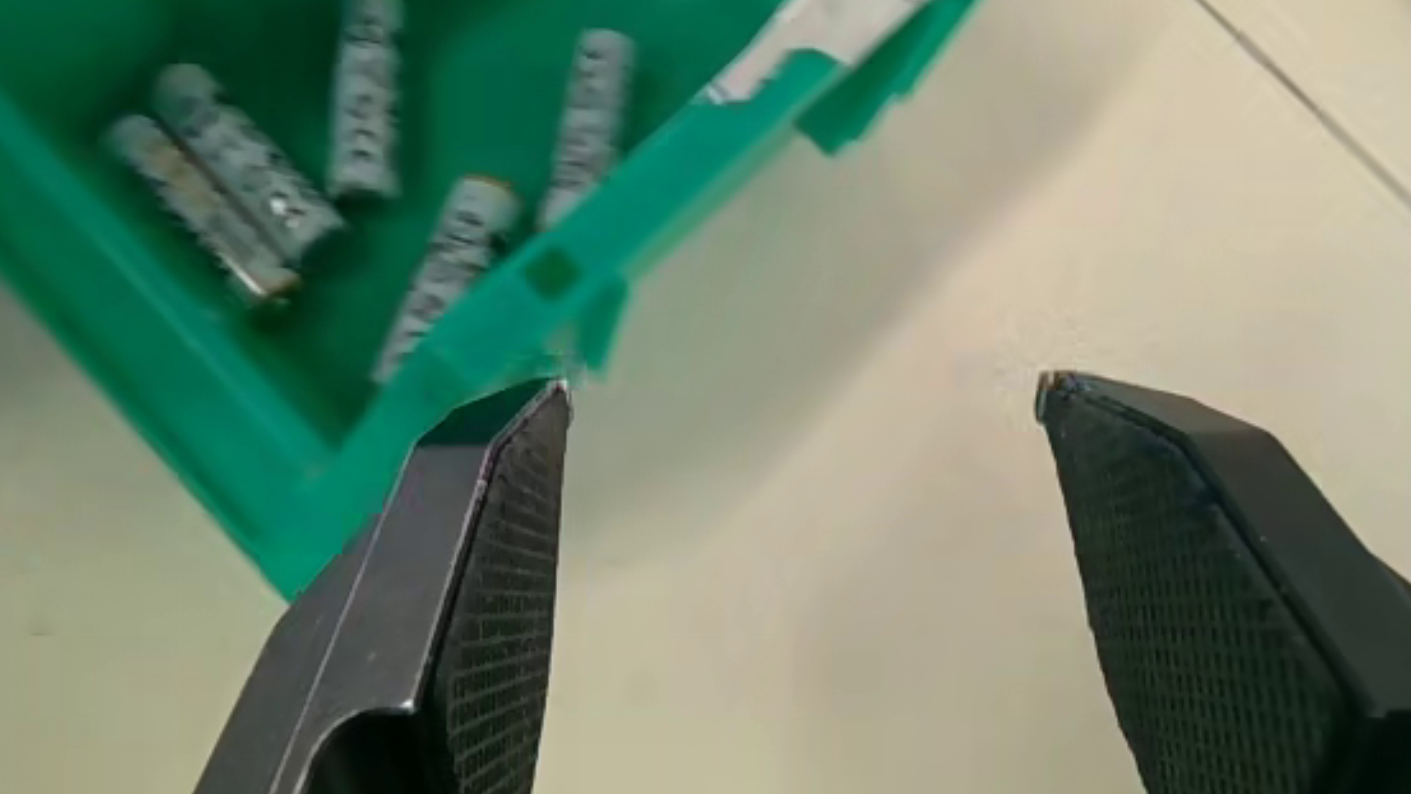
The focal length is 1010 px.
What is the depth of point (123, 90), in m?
0.208
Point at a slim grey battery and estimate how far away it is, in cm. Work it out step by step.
Position in the image: (223, 139)
Endpoints: (218, 181), (267, 136)
Apparent span = sqrt((267 - 218)^2 + (181 - 136)^2) = 67 px
Physical span: about 1.3 cm
Depth = focal length * physical span / apparent span = 1010 * 1.3 / 67 = 19.6 cm
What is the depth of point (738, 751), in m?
0.185
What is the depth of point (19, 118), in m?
0.163
